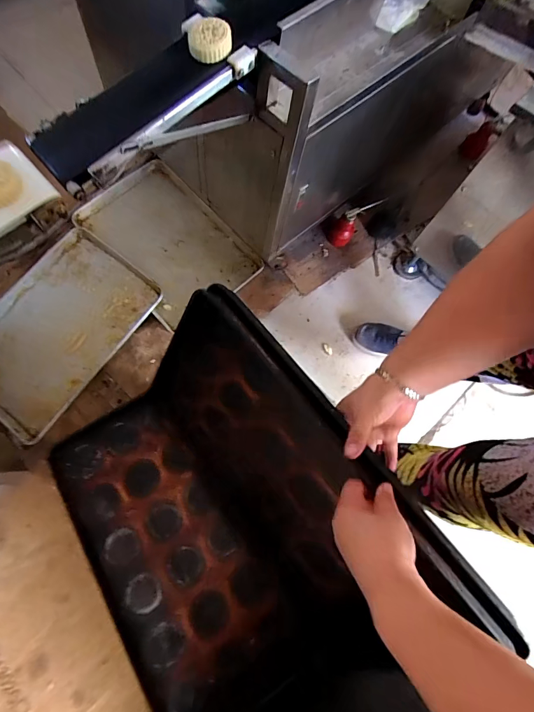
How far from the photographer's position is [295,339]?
120.6cm

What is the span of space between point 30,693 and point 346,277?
1.451 metres

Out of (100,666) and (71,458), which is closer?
(71,458)

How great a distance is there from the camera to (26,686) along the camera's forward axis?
88.1cm

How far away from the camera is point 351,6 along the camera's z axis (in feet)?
2.141

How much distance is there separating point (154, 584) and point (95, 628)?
0.406 meters

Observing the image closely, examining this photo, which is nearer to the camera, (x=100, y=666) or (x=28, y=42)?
(x=100, y=666)

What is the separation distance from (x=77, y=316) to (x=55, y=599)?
2.619 ft

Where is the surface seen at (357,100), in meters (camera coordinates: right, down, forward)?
(0.178, -0.529, 0.733)

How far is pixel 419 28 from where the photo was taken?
77.6 cm

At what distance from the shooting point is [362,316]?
4.144 feet

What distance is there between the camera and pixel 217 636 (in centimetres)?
72.6

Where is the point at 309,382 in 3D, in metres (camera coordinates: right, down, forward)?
(0.053, 0.033, 0.524)

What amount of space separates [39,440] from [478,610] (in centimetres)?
102.3

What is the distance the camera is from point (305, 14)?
1.890 feet

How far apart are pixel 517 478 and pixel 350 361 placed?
64.8 cm

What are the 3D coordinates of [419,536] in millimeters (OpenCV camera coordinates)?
(175, 212, 481)

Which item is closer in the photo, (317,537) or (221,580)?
(317,537)

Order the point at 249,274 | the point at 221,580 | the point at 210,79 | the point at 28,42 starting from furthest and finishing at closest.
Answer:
the point at 28,42, the point at 249,274, the point at 221,580, the point at 210,79

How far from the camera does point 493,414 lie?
4.099 feet

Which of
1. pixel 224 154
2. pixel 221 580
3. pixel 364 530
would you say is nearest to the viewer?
pixel 364 530

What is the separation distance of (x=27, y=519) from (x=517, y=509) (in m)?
1.109

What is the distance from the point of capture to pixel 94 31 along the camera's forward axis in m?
1.147
